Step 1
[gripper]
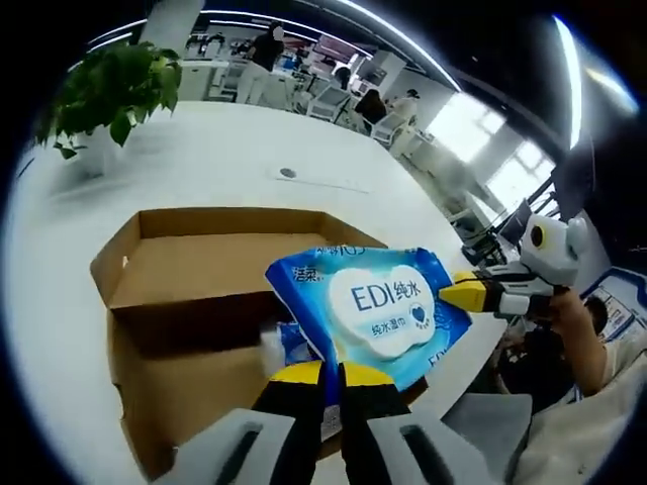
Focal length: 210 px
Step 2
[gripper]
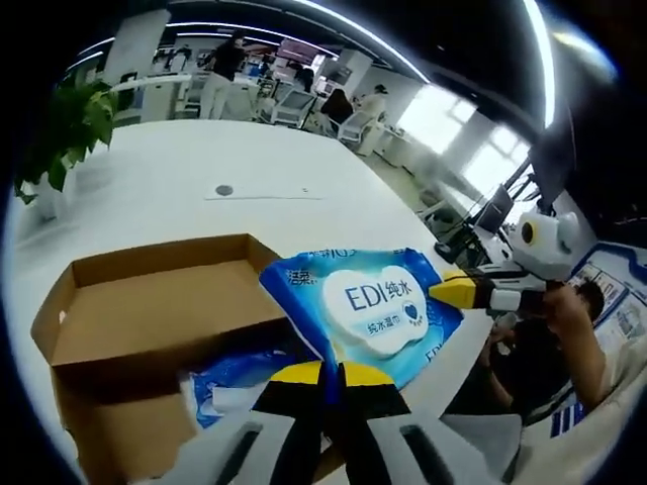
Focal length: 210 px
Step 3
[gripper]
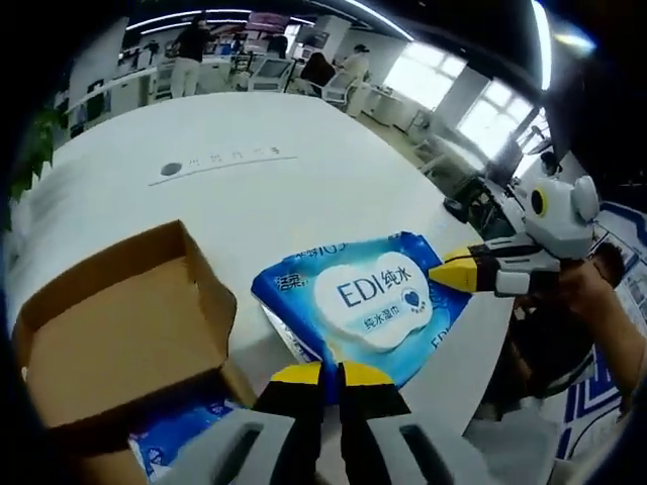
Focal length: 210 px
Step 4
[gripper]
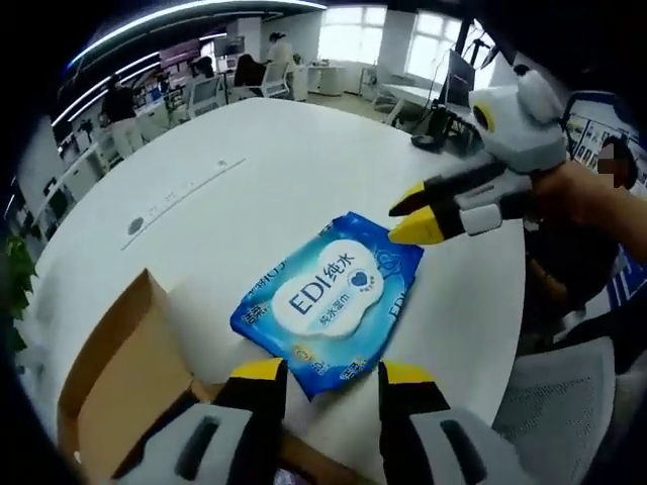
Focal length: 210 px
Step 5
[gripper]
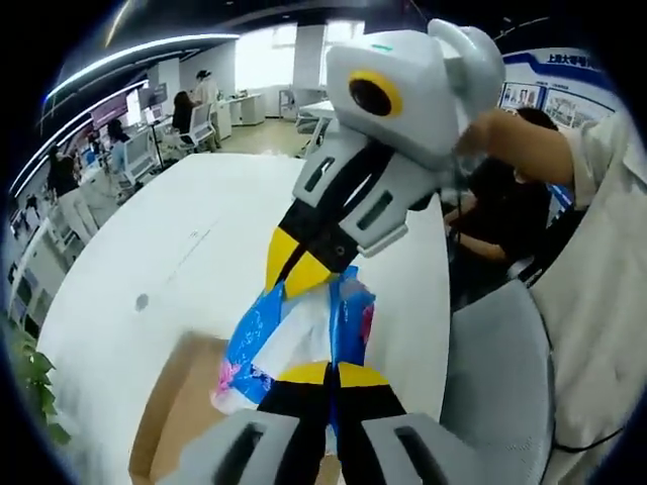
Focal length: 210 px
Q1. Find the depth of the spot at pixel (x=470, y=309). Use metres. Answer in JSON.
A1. {"answer_m": 0.33}

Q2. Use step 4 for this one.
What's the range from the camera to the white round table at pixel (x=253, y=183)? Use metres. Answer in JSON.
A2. {"answer_m": 0.32}

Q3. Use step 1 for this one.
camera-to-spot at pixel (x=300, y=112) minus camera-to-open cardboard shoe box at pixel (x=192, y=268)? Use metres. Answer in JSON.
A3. {"answer_m": 1.97}

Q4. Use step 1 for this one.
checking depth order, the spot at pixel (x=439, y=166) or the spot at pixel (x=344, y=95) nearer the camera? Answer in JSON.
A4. {"answer": "spot at pixel (x=344, y=95)"}

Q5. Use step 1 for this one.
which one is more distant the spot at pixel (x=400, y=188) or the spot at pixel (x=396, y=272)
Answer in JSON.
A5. {"answer": "spot at pixel (x=400, y=188)"}

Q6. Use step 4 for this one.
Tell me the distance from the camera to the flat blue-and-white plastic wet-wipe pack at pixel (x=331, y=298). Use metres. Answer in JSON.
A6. {"answer_m": 0.18}

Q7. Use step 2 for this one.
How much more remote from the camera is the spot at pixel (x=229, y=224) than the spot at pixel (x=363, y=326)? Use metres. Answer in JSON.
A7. {"answer_m": 0.23}

